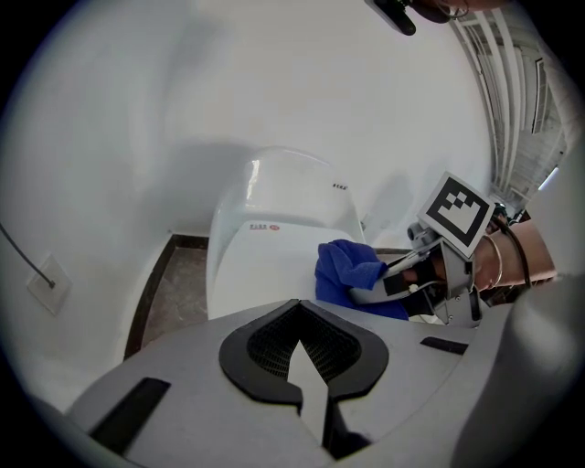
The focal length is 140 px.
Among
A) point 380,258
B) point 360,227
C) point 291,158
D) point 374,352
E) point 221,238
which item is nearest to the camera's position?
point 374,352

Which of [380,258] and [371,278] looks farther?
[380,258]

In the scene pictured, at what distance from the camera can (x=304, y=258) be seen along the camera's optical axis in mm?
274

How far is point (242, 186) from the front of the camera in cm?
28.7

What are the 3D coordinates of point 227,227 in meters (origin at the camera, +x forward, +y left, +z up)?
(0.265, 0.140, 0.012)

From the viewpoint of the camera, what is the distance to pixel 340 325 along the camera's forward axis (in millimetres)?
67

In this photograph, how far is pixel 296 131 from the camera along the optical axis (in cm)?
53.2

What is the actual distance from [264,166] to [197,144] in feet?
1.406

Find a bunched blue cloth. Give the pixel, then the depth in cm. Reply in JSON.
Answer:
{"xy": [352, 270], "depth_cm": 14.5}

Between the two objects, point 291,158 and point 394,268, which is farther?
point 291,158

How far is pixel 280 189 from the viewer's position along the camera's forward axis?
345 millimetres

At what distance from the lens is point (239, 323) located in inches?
2.72

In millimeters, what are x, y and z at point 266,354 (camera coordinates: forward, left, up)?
(65, 17, -71)

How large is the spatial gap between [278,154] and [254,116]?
344 millimetres

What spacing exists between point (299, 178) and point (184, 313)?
27.45 inches

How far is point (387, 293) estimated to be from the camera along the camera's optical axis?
0.424 ft

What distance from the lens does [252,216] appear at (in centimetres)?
32.4

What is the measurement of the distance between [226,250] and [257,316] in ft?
0.617
